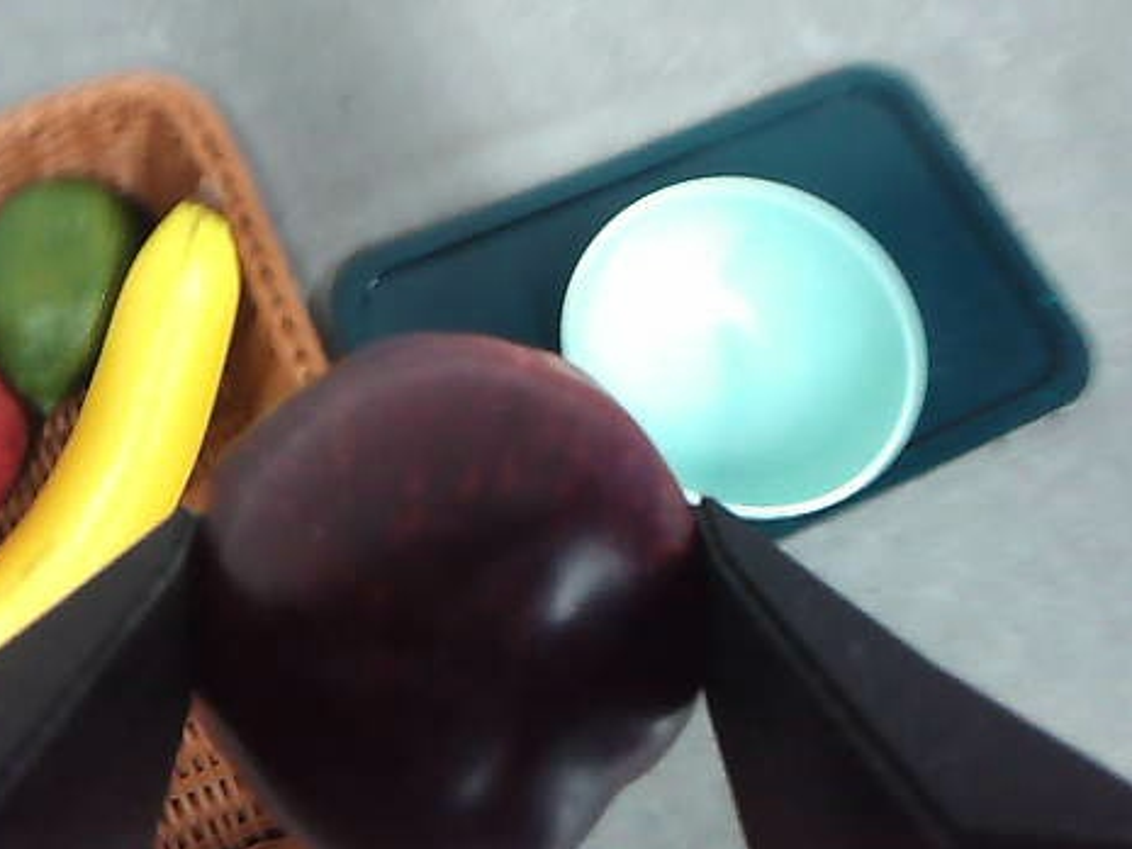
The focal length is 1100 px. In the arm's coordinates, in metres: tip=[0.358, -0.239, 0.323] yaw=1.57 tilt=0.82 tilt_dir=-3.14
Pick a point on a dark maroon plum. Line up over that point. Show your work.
Dark maroon plum: at (446, 599)
Spot straight below the gripper: (460, 536)
Error right in the picture ≈ -0.002 m
Error up in the picture ≈ -0.011 m
Picture right, in the arm's axes = (cos(yaw), sin(yaw)) = (cos(1.57), sin(1.57)) = (0.001, 1.000)
Picture up, in the arm's axes = (-sin(yaw), cos(yaw)) = (-1.000, 0.001)
Move = error right · picture right + error up · picture up = -0.002 · (0.001, 1.000) + (-0.011) · (-1.000, 0.001) = (0.011, -0.002) m
Target = tip + move = (0.358, -0.239) + (0.011, -0.002) = (0.369, -0.241) m
Distance to move = √(0.011² + (-0.002)²) = 0.011 m
Lined up already (within 0.02 m)? 0.011 < 0.02, so yes
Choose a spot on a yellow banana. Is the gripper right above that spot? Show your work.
Yellow banana: at (71, 502)
Spot straight below the gripper: (460, 536)
Error right in the picture ≈ -0.126 m
Error up in the picture ≈ 0.067 m
Picture right, in the arm's axes = (cos(yaw), sin(yaw)) = (cos(1.57), sin(1.57)) = (0.001, 1.000)
Picture up, in the arm's axes = (-sin(yaw), cos(yaw)) = (-1.000, 0.001)
Move = error right · picture right + error up · picture up = -0.126 · (0.001, 1.000) + 0.067 · (-1.000, 0.001) = (-0.067, -0.126) m
Target = tip + move = (0.358, -0.239) + (-0.067, -0.126) = (0.291, -0.365) m
Distance to move = √((-0.067)² + (-0.126)²) = 0.143 m
Lined up (within 0.02 m)? 0.143 ≥ 0.02, so no
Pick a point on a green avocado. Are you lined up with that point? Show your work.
Green avocado: at (49, 283)
Spot straight below the gripper: (460, 536)
Error right in the picture ≈ -0.138 m
Error up in the picture ≈ 0.137 m
Picture right, in the arm's axes = (cos(yaw), sin(yaw)) = (cos(1.57), sin(1.57)) = (0.001, 1.000)
Picture up, in the arm's axes = (-sin(yaw), cos(yaw)) = (-1.000, 0.001)
Move = error right · picture right + error up · picture up = -0.138 · (0.001, 1.000) + 0.137 · (-1.000, 0.001) = (-0.137, -0.138) m
Target = tip + move = (0.358, -0.239) + (-0.137, -0.138) = (0.221, -0.377) m
Distance to move = √((-0.137)² + (-0.138)²) = 0.194 m
Lined up (within 0.02 m)? 0.194 ≥ 0.02, so no
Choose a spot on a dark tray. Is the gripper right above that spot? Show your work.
Dark tray: at (970, 259)
Spot straight below the gripper: (460, 536)
Error right in the picture ≈ 0.209 m
Error up in the picture ≈ 0.177 m
Picture right, in the arm's axes = (cos(yaw), sin(yaw)) = (cos(1.57), sin(1.57)) = (0.001, 1.000)
Picture up, in the arm's axes = (-sin(yaw), cos(yaw)) = (-1.000, 0.001)
Move = error right · picture right + error up · picture up = 0.209 · (0.001, 1.000) + 0.177 · (-1.000, 0.001) = (-0.177, 0.209) m
Target = tip + move = (0.358, -0.239) + (-0.177, 0.209) = (0.181, -0.030) m
Distance to move = √((-0.177)² + 0.209²) = 0.274 m
Lined up (within 0.02 m)? 0.274 ≥ 0.02, so no
